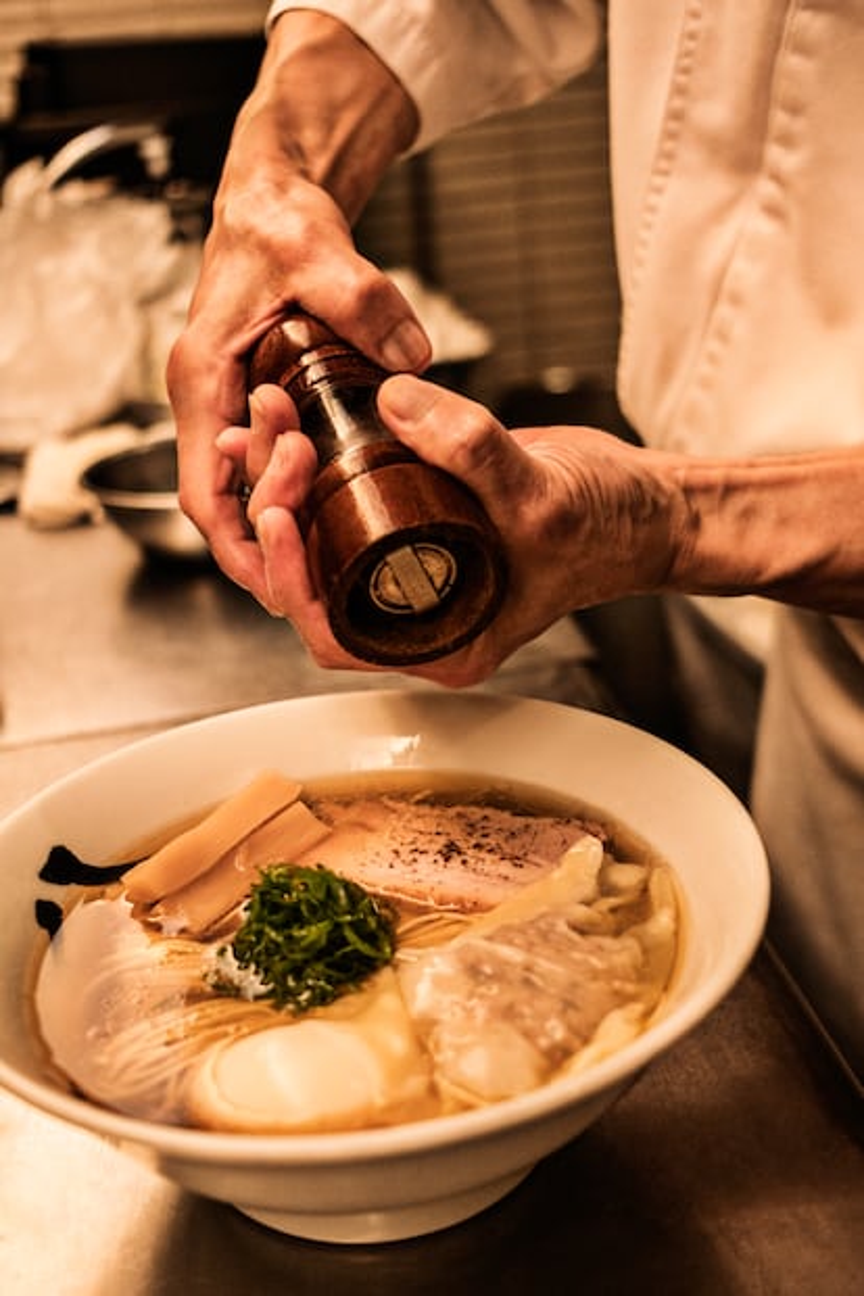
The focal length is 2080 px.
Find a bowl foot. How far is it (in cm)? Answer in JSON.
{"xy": [387, 1219], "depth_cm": 54.3}
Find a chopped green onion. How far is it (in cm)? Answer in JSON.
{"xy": [307, 938], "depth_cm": 57.5}
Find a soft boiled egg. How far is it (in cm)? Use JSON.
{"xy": [318, 1069], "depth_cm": 53.9}
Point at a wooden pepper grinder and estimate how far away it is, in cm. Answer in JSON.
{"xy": [378, 512], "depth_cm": 57.2}
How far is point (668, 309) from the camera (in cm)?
79.0
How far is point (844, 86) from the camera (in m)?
0.682
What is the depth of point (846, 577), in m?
0.649
